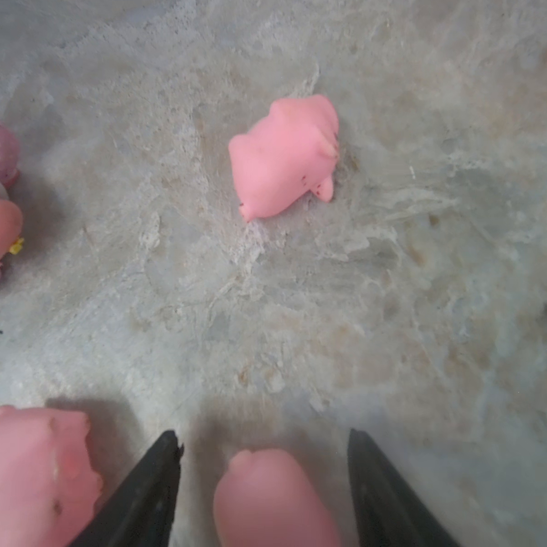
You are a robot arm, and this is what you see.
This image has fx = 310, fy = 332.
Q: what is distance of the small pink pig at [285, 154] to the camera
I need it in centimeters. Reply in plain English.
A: The small pink pig at [285, 154] has a depth from the camera of 10.4 cm.
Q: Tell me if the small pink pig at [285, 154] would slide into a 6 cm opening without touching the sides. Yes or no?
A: yes
